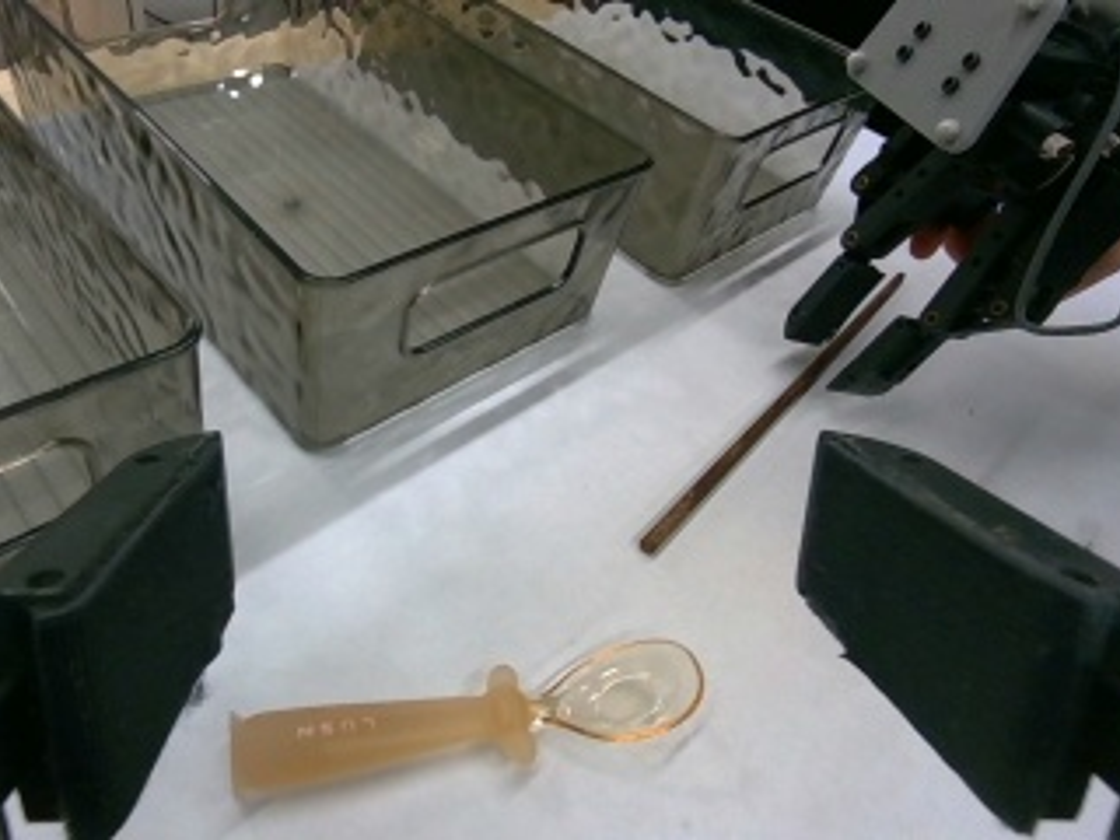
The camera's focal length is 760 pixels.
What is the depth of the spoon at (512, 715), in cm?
21.6
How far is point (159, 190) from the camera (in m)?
0.264
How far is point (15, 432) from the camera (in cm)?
16.5
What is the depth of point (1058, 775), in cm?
6.5
